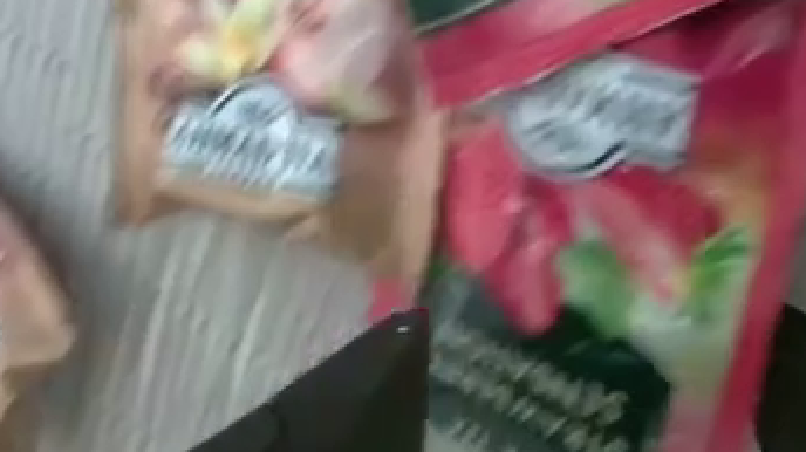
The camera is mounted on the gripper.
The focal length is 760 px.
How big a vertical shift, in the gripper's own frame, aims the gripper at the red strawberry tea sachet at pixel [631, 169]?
2.6 cm up.
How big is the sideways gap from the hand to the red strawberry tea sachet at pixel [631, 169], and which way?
Roughly 0.5 cm to the right.
